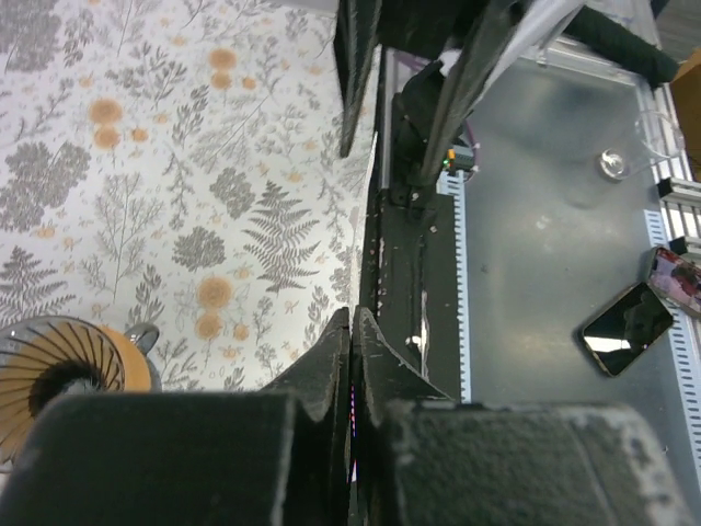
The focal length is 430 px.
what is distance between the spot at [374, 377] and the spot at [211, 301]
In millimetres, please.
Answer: Roughly 461 millimetres in a straight line.
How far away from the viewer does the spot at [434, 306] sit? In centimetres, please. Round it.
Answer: Roughly 57 centimetres from the viewpoint.
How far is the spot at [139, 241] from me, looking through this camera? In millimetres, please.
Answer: Approximately 516 millimetres.
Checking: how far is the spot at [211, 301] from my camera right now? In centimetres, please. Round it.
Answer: Looks like 51 centimetres.
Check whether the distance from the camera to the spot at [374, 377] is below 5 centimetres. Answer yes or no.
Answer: No
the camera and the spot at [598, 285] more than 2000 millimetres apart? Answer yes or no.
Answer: No
